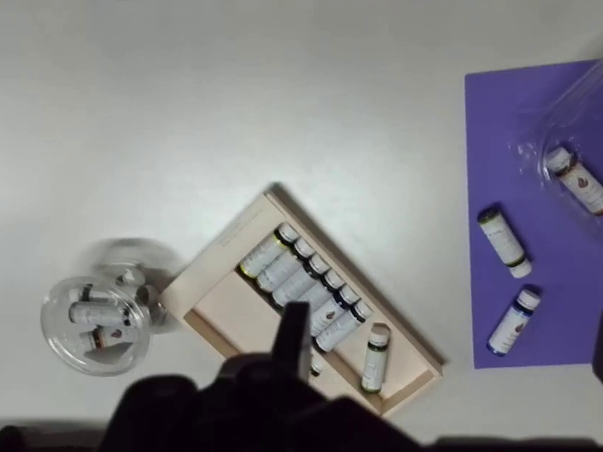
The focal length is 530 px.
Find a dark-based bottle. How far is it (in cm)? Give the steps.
Location: (503, 242)
Opposite edges: (484, 211), (526, 275)
Size in pixels = sqrt((526 - 484)^2 + (275 - 211)^2) = 77 px
Actual size: about 8.4 cm
Distance = focal length * actual size / size in pixels = 530 * 8.4 / 77 = 57.8 cm
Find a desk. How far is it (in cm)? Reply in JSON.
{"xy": [324, 94], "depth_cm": 53.4}
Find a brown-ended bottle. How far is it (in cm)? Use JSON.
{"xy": [580, 182], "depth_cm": 53.1}
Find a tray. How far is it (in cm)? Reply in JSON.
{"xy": [408, 363], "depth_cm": 63.1}
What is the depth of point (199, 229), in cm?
59.4
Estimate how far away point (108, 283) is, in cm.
59.4
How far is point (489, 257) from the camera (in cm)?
58.0
